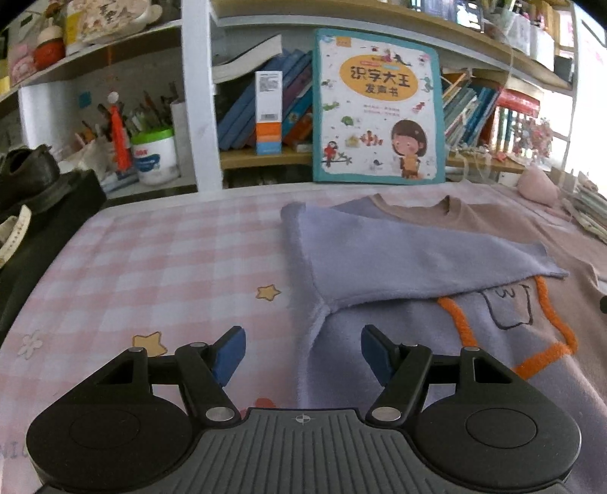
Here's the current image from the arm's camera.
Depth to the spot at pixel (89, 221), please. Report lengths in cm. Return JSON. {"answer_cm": 35.3}
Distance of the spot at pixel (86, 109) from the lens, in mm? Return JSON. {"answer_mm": 512}
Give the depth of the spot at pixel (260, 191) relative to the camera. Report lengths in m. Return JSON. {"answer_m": 0.426}
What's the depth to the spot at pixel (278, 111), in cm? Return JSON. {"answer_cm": 41.5}
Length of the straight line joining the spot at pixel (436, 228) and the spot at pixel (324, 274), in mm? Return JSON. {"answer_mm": 160}
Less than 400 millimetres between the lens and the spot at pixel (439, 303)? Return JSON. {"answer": true}
